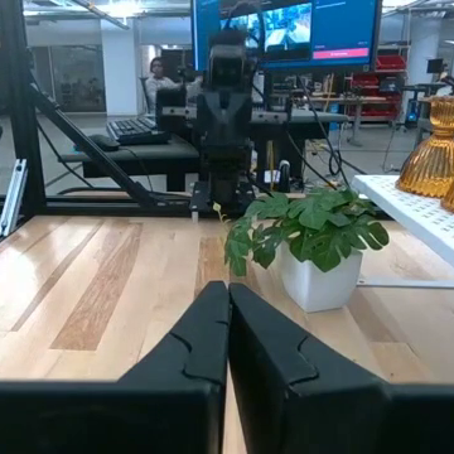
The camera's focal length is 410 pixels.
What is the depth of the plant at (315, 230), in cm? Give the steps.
Real size ≈ 15.7 cm
Edges: (228, 234), (382, 227)
Size in the image = √((382 − 228)² + (234 − 227)²) = 154 px
Distance from the camera = focal length × real size / size in the image = 410 × 15.7 / 154 = 41.8 cm
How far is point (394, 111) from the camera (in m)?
4.456
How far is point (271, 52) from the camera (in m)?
1.120
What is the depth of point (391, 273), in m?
0.541
